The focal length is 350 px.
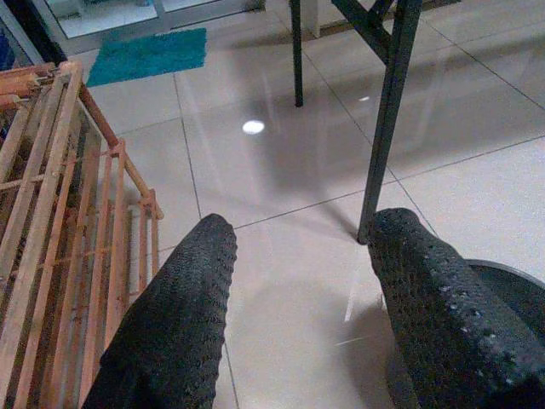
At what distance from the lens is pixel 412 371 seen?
2.76 inches

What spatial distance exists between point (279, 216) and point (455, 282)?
0.87 meters

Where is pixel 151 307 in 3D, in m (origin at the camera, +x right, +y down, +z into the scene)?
(-0.023, 0.019, 0.064)

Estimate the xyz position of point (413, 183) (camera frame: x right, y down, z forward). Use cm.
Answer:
(39.0, -5.4, 96.7)

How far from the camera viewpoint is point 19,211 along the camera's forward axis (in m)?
0.40

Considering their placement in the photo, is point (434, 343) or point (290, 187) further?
point (290, 187)

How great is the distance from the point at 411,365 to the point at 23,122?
0.65 metres

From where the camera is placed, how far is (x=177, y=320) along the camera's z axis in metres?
0.06

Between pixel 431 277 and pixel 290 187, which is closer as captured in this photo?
pixel 431 277

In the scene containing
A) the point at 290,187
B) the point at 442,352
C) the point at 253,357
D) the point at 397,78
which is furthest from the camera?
the point at 290,187

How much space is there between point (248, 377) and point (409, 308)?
729 millimetres

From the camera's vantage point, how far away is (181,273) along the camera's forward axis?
71 millimetres

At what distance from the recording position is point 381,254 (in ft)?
0.28

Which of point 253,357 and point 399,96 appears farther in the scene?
point 253,357

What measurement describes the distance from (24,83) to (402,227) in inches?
26.59

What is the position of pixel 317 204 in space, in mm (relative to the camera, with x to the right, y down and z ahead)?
(116, 6, 945)

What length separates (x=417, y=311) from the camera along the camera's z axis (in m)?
0.07

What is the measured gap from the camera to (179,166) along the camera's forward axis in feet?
3.58

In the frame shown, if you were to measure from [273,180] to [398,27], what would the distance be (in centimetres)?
60.8

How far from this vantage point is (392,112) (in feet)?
1.83

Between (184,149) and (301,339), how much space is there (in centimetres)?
71.0

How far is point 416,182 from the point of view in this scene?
38.09 inches

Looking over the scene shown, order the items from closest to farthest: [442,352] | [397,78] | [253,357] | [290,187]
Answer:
[442,352] → [397,78] → [253,357] → [290,187]
